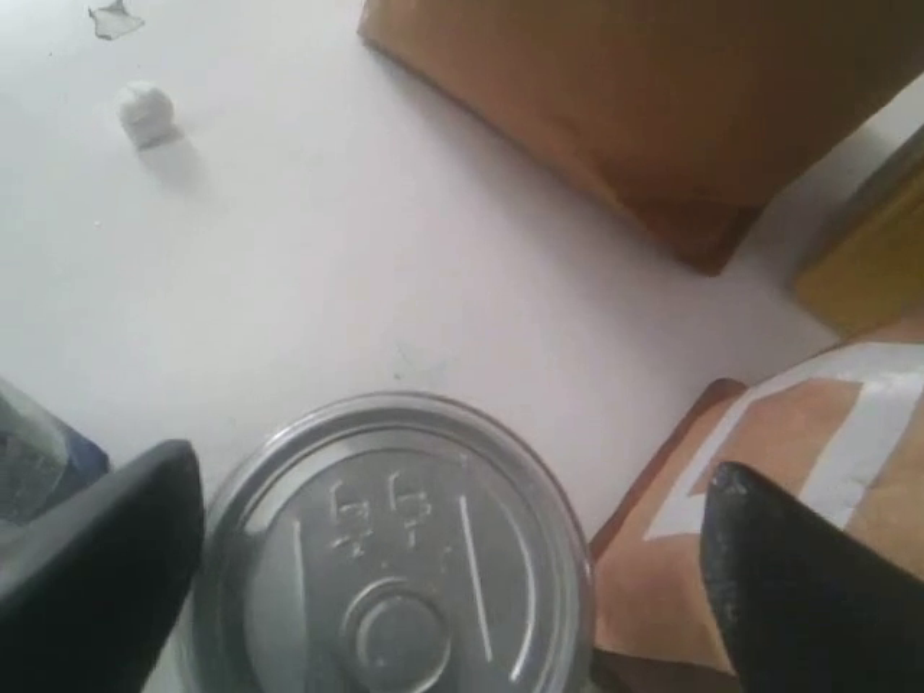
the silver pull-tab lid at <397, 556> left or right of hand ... left
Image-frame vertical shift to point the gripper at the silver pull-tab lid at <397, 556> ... down
